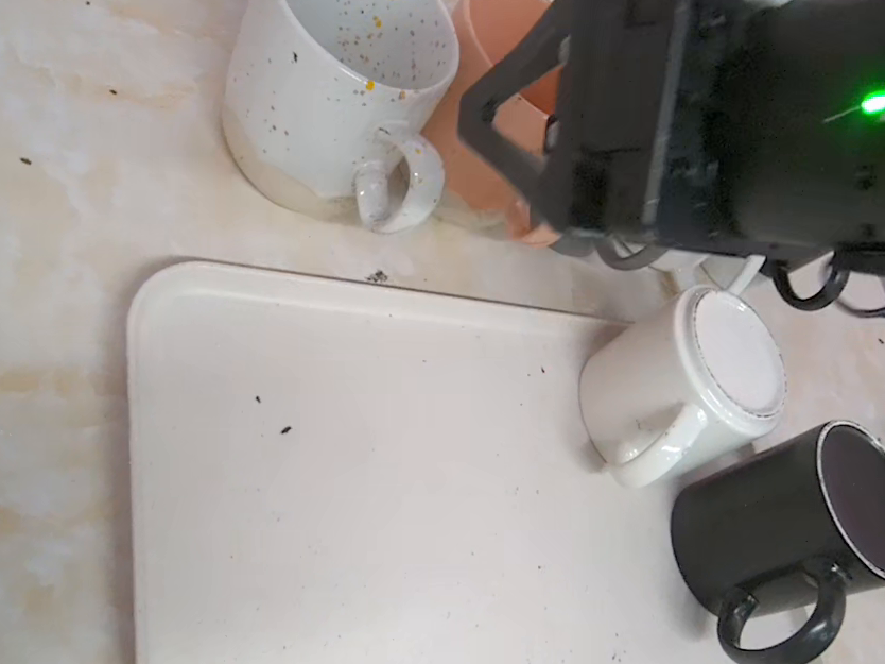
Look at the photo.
**How wide is the white mug @ [687, 385], so I know how far to open the claw?
(a) 4.4 centimetres
(b) 13.0 centimetres
(c) 7.6 centimetres**
c

**I need to know which is nearer the camera, the handle @ [404, 146] or the black mug @ [793, 530].
(a) the black mug
(b) the handle**
b

**I need the length of the white mug @ [687, 385].
(a) 20.6 centimetres
(b) 10.9 centimetres**
b

**distance from camera to the white mug @ [687, 385]?
(a) 76.9 centimetres
(b) 368.2 centimetres
(c) 35.1 centimetres
(d) 168.2 centimetres**
c

